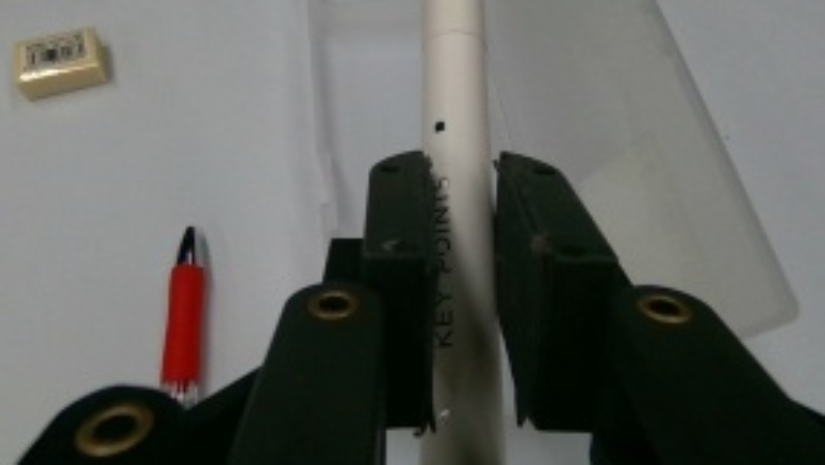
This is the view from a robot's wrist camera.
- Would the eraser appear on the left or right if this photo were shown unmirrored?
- Left
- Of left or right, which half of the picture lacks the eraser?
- Right
